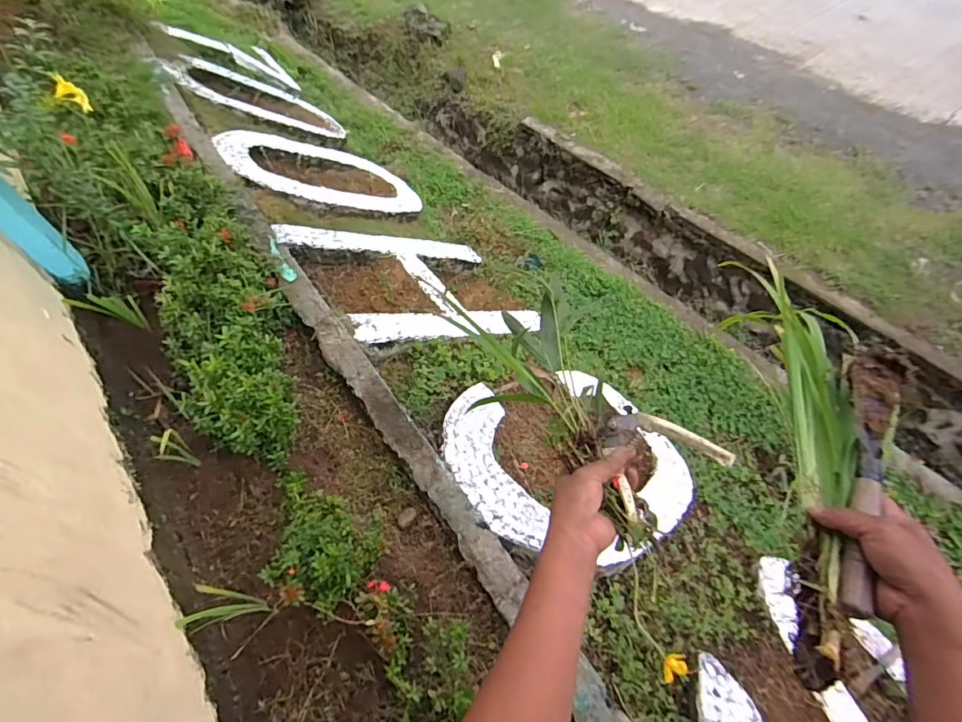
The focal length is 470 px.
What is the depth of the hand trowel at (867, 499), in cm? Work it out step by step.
Opposite edges: (875, 354), (863, 619)
True size ~ 24.8 cm
Size in pixels = sqrt((875 - 863)**2 + (619 - 354)**2) = 265 px
Distance = focal length * true size / size in pixels = 470 * 24.8 / 265 = 44.0 cm
